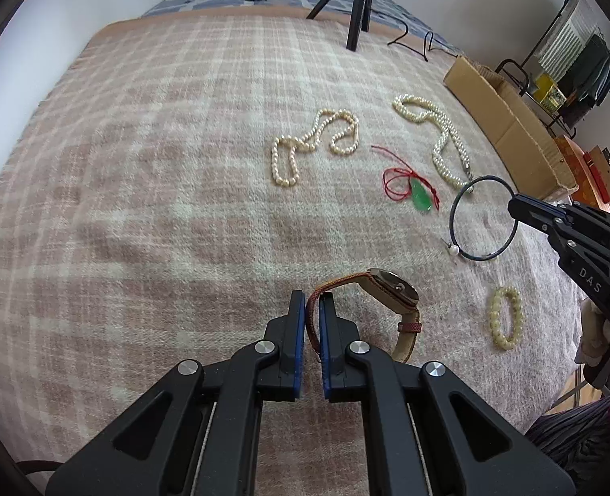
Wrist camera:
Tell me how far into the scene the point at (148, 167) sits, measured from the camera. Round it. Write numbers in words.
Fifteen centimetres

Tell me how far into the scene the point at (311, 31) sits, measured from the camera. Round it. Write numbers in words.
Twenty-eight centimetres

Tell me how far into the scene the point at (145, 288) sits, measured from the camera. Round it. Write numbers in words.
Twelve centimetres

